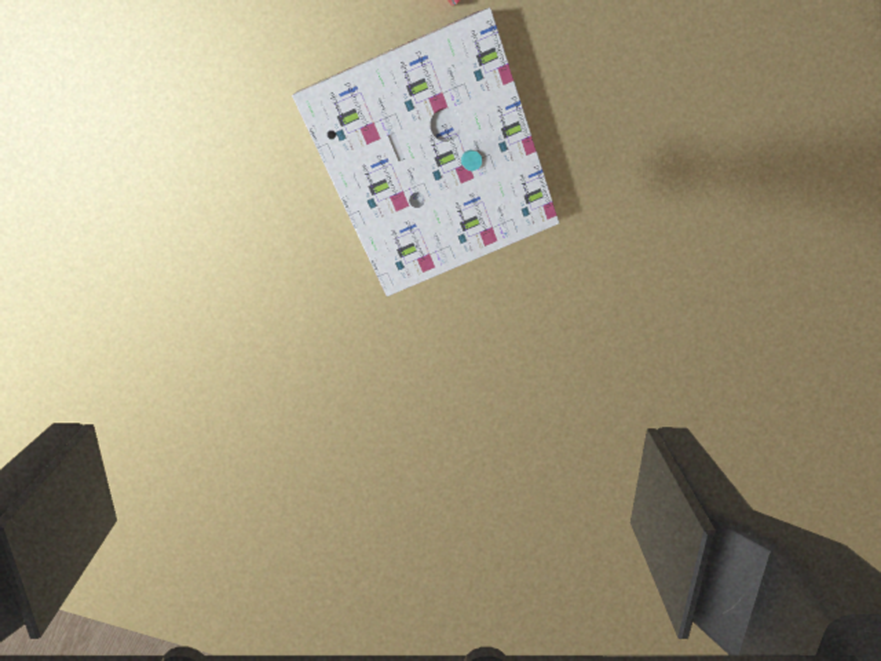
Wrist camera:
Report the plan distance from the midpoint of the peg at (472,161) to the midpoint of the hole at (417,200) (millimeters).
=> Approx. 47 millimeters
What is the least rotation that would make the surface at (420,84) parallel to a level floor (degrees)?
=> Approx. 0 deg
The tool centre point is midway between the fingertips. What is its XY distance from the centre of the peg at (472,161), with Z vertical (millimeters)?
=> Approx. 79 millimeters
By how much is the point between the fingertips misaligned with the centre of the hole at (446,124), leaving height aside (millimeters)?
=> Approx. 68 millimeters
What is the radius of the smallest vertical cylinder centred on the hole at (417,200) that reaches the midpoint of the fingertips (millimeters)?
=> Approx. 47 millimeters
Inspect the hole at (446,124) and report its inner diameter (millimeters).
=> Approx. 22 millimeters
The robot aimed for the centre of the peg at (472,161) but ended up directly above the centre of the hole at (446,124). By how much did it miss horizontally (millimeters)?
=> Approx. 29 millimeters
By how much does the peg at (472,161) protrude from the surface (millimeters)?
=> Approx. 8 millimeters
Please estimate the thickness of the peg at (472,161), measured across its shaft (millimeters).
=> Approx. 13 millimeters
